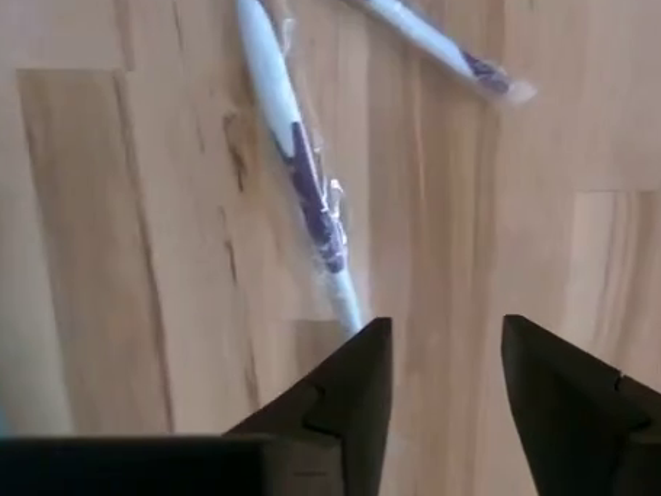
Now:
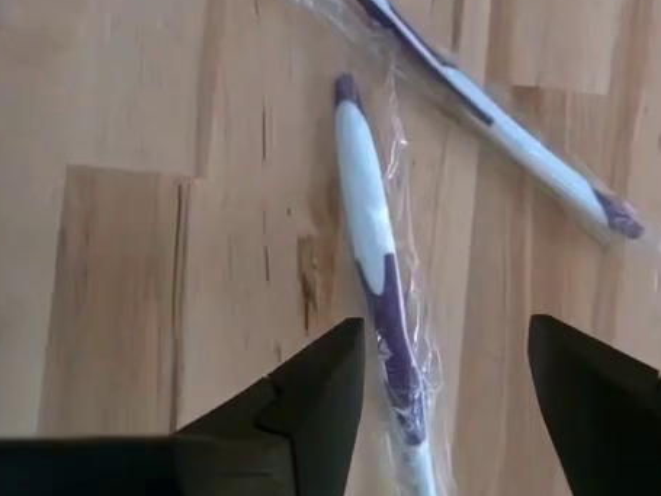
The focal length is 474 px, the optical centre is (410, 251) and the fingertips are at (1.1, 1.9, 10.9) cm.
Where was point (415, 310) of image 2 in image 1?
[324, 166]
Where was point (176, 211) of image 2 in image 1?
[117, 103]
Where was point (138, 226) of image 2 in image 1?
[89, 118]
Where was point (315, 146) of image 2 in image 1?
[224, 35]
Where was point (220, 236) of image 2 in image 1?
[157, 122]
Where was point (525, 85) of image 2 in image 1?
out of view
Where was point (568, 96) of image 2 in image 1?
out of view
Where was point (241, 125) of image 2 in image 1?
[157, 21]
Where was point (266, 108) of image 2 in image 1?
[175, 3]
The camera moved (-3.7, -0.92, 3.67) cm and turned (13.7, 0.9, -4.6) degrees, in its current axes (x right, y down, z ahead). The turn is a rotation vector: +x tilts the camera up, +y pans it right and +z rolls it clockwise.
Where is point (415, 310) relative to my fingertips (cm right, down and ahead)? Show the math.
Match in image 1: (324, 166)
Lens distortion: small
With the camera's turn undone = (324, 166) rotated by (-13.7, -0.9, 4.6) degrees = (320, 273)
Disparity in x = 320 - 415 = -95 px
Pixels from centre = 320 - 410 = -90 px
Depth = (focal length * move right - pixels from centre * move ahead) / disparity = (474 * (-3.7) - (-90) * 3.67) / (-95) = (-1753.8 - (-330.3)) / (-95) = -1423.5 / (-95) = 15.0 cm
Right of the camera = (x - centre x) * depth / focal length = (415 - 410) * 15.0 / 474 = 0.2 cm
Down from the camera = (y - centre y) * depth / focal length = (310 - 251) * 15.0 / 474 = 1.9 cm
From the fingertips = (right, down, depth) - fingertips = (0.2, 1.9, 15.0) - (1.1, 1.9, 10.9) = (-0.9, 0.0, 4.1) cm
If I closed now, would that point be between the fingertips? no
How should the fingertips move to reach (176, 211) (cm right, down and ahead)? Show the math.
Match in image 1: (117, 103)
Lens distortion: small
With the camera's turn undone = (117, 103) rotated by (-13.7, -0.9, 4.6) degrees = (129, 198)
Disparity in x = 129 - 176 = -47 px
Pixels from centre = 129 - 410 = -281 px
Depth = (focal length * move right - pixels from centre * move ahead) / disparity = (474 * (-3.7) - (-281) * 3.67) / (-47) = (-1753.8 - (-1031.27)) / (-47) = -722.53 / (-47) = 15.4 cm
Right of the camera = (x - centre x) * depth / focal length = (176 - 410) * 15.4 / 474 = -7.6 cm
Down from the camera = (y - centre y) * depth / focal length = (211 - 251) * 15.4 / 474 = -1.3 cm
From the fingertips = (right, down, depth) - fingertips = (-7.6, -1.3, 15.4) - (1.1, 1.9, 10.9) = (-8.7, -3.2, 4.5) cm
If I closed now, would that point be between the fingertips? no
